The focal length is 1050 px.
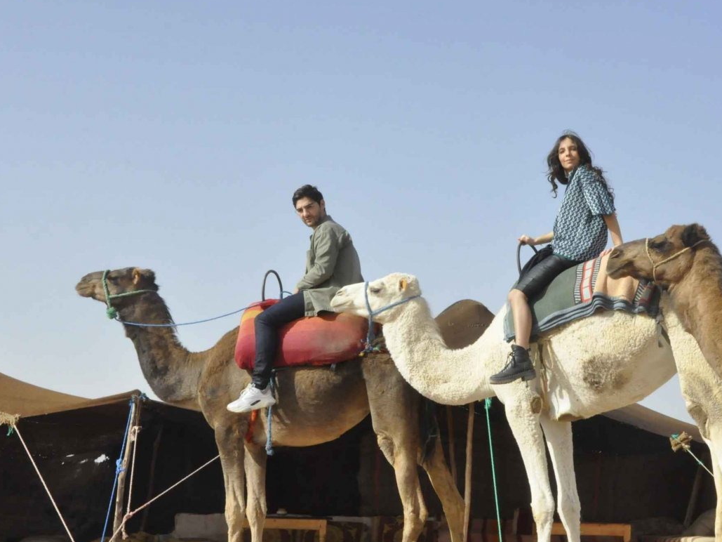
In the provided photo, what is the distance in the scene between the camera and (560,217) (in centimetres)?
787

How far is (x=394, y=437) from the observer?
8.26 m

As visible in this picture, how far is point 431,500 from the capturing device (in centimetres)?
1433

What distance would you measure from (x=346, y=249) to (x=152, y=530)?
24.3 ft

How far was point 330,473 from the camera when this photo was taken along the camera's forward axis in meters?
14.5

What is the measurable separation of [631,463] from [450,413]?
10.2ft

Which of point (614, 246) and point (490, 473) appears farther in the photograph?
point (490, 473)

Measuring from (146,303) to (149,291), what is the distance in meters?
0.16

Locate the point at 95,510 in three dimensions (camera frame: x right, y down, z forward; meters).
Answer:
(-3.60, 3.26, 14.40)

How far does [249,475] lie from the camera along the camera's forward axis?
9105mm

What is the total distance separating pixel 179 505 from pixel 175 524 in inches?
27.1

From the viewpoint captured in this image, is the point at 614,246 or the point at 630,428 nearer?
the point at 614,246

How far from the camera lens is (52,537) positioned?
44.5ft

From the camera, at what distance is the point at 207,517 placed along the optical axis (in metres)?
14.1

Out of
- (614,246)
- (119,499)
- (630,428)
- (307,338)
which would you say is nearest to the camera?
(614,246)

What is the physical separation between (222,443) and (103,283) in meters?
2.29

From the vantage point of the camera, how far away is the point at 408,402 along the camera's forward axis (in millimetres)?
8347

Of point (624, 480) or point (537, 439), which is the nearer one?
point (537, 439)

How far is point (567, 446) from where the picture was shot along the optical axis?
7.67 metres

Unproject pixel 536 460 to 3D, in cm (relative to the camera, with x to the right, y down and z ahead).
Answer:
(124, 134, 733)

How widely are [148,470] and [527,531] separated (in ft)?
17.5

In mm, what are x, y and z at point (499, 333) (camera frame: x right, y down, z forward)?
(1014, 461, 7638)

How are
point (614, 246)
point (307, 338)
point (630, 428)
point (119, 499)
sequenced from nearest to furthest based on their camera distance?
point (614, 246), point (307, 338), point (119, 499), point (630, 428)
